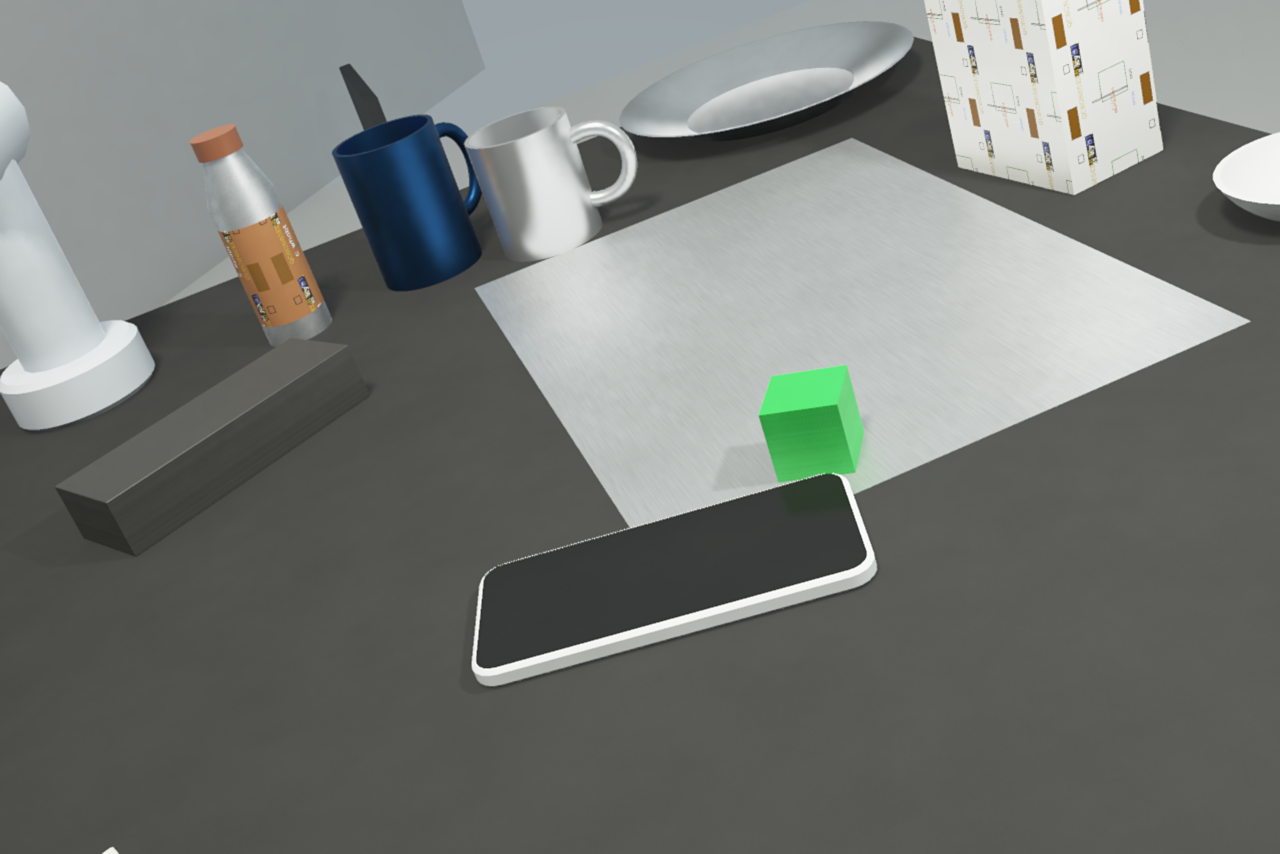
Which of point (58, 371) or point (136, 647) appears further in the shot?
point (58, 371)

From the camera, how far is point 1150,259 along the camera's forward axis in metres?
0.69

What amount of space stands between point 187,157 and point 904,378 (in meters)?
4.28

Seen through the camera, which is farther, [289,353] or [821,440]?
[289,353]

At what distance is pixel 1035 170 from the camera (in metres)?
0.80

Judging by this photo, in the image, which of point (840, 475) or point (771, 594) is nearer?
point (771, 594)

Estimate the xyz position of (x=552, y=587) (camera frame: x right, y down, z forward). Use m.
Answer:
(-0.035, 0.064, 0.577)

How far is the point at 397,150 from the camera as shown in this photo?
92.5cm

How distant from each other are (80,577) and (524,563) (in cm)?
27.3

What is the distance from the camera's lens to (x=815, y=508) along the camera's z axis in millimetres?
570

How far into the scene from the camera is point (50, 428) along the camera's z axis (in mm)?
935

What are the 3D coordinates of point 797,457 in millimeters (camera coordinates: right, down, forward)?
(66, 13, 603)

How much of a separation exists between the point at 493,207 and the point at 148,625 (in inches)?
15.14

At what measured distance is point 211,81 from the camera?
4.67 meters

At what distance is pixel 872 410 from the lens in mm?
642

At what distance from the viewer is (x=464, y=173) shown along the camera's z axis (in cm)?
472.7

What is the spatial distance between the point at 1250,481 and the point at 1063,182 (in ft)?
1.01
